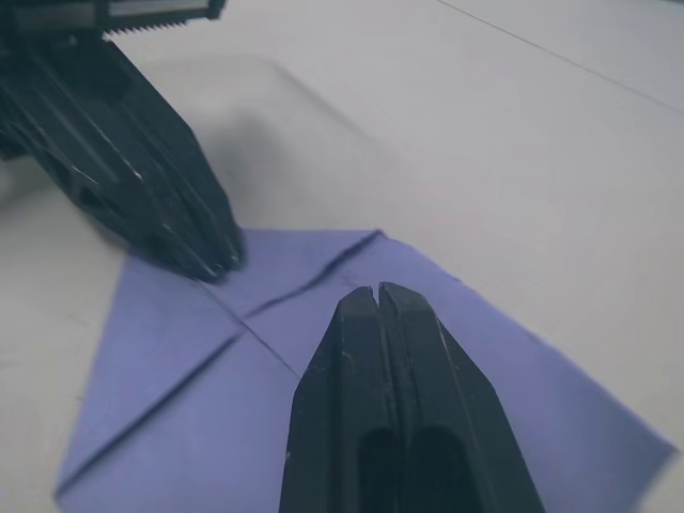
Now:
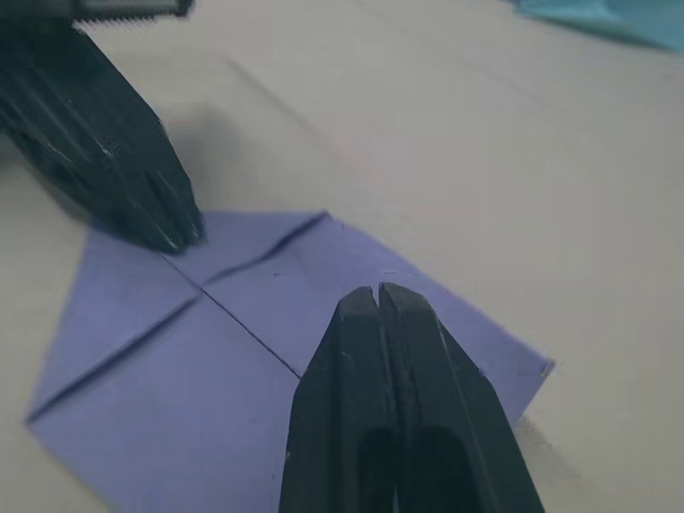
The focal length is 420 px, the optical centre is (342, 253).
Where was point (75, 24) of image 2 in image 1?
[104, 35]
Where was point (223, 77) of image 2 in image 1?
[266, 82]
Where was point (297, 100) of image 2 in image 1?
[346, 104]
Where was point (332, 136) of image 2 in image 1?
[386, 143]
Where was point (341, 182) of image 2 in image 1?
[399, 197]
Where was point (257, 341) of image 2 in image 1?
hidden
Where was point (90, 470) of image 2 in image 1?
out of view
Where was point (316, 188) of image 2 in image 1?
[372, 206]
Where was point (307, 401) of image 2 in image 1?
on the gripper
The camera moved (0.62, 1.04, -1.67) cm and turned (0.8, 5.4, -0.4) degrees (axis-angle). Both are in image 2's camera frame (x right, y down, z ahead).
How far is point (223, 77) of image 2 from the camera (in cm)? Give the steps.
In image 1: (266, 82)
Lens distortion: small
Corrected for the turn = (266, 82) rotated by (-0.8, -5.4, 0.4) degrees = (226, 85)
Parallax in y = 85 − 77 = 8 px, too small to triangulate
Depth ≈ 20.0 cm
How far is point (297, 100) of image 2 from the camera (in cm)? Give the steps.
In image 1: (346, 104)
Lens distortion: small
Corrected for the turn = (346, 104) rotated by (-0.8, -5.4, 0.4) degrees = (307, 110)
Parallax in x = 307 − 297 = 10 px
Pixels from centre = 307 − 342 = -35 px
Depth = (focal length × move right − pixels from centre × move ahead) / parallax = (420 × 0.62 − (-35) × (-1.67)) / 10 = (260.4 − 58.45) / 10 = 201.95 / 10 = 20.2 cm
